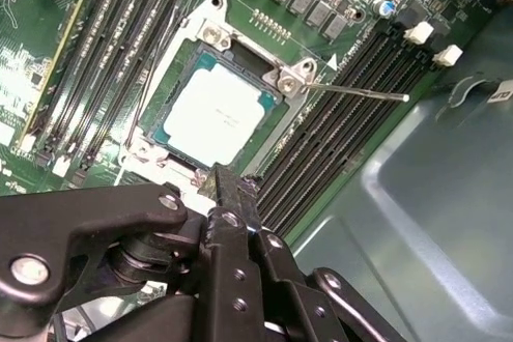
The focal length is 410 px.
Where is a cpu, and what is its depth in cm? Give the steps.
Pixel: (217, 109)
Opposite edges: (187, 156), (240, 78)
Span in pixels = sqrt((240 - 187)**2 + (156 - 78)**2) = 94 px
Real span ~ 4.9 cm
Depth = focal length * real span / span in pixels = 410 * 4.9 / 94 = 21.4 cm
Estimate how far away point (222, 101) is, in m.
0.21
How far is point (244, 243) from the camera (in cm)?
11.1
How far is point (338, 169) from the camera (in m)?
0.24
